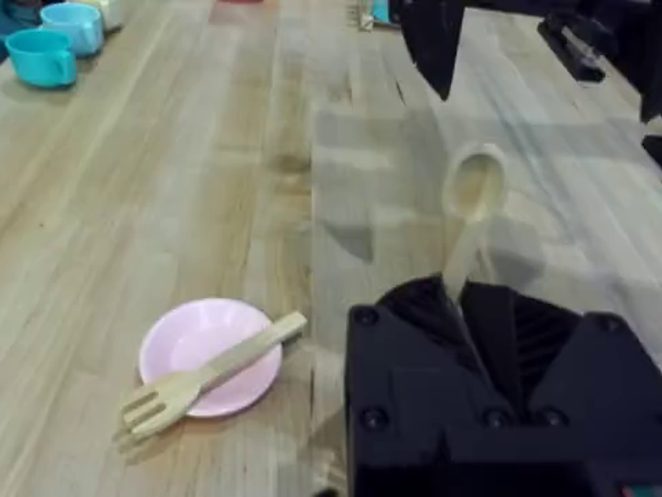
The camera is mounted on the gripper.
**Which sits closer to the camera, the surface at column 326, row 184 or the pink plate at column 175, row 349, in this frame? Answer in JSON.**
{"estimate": "pink plate at column 175, row 349"}

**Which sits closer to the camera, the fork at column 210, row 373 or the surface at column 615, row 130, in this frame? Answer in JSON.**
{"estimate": "fork at column 210, row 373"}

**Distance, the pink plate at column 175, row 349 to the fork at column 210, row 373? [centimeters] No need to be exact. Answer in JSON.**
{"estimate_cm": 3}

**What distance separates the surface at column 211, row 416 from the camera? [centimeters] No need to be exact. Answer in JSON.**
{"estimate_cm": 26}

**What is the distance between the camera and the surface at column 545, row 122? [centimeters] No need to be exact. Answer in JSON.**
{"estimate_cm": 58}

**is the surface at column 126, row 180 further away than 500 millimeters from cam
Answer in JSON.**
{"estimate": false}

